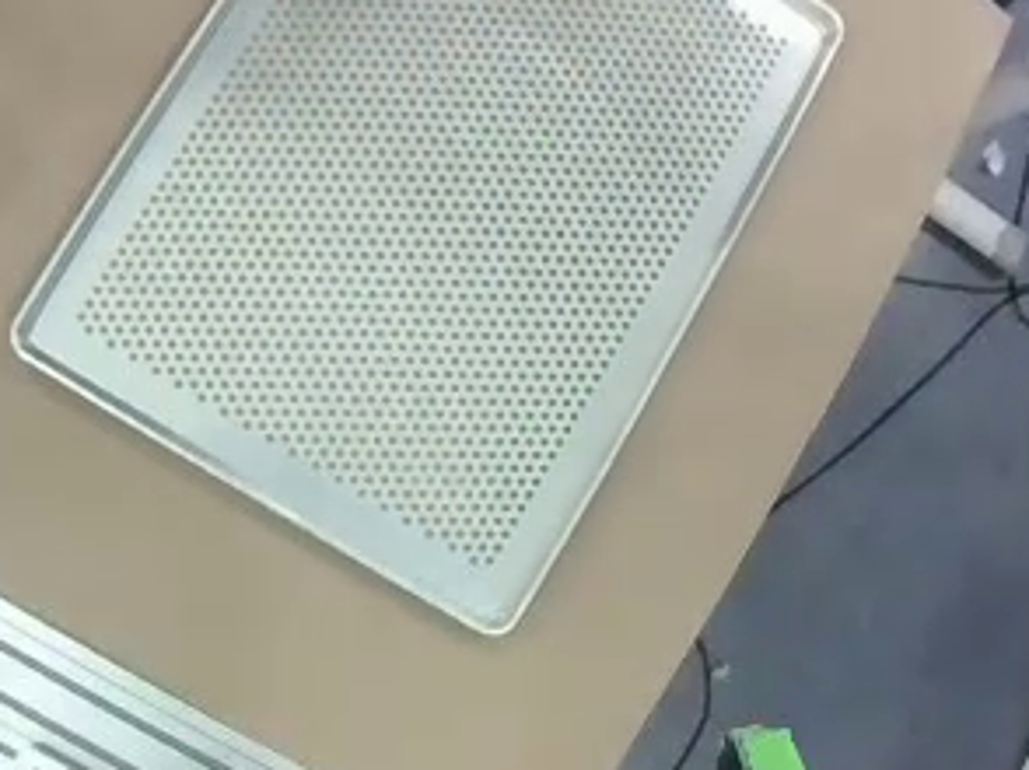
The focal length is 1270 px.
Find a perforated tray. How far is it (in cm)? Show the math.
Location: (390, 264)
Edge pixels: (195, 40), (681, 331)
Apparent size = sqrt((681 - 195)^2 + (331 - 40)^2) = 566 px
Actual size ≈ 30.7 cm
Distance = focal length * actual size / apparent size = 1270 * 30.7 / 566 = 68.9 cm
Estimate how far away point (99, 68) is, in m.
0.66
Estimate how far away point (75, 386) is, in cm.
65.0
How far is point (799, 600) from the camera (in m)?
1.58
